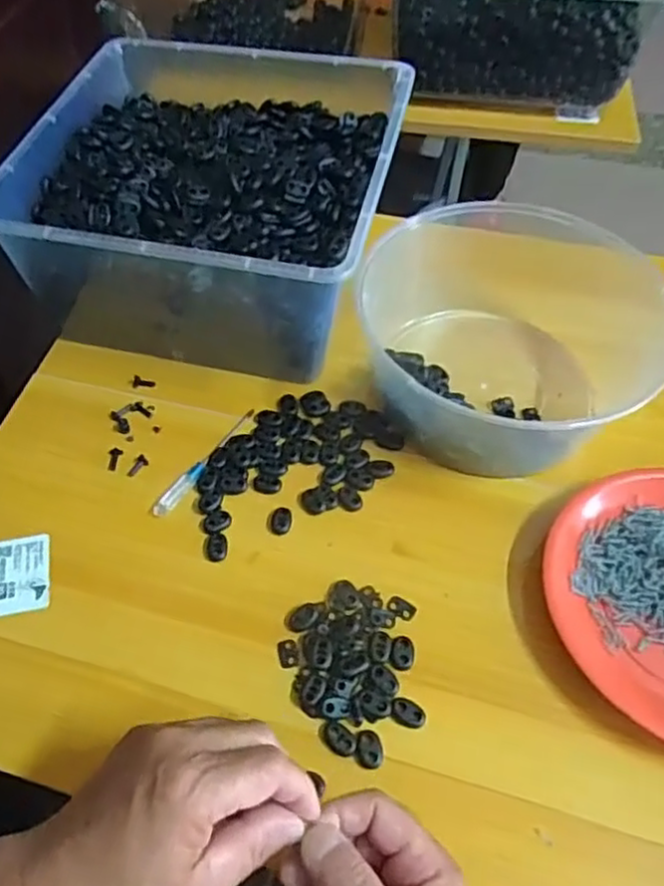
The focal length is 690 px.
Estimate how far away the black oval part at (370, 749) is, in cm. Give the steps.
Endpoints: (368, 729), (368, 769)
True size ≈ 2.4 cm
Size in pixels = 769 − 729 = 40 px
Distance from the camera = focal length × true size / size in pixels = 690 × 2.4 / 40 = 41.4 cm
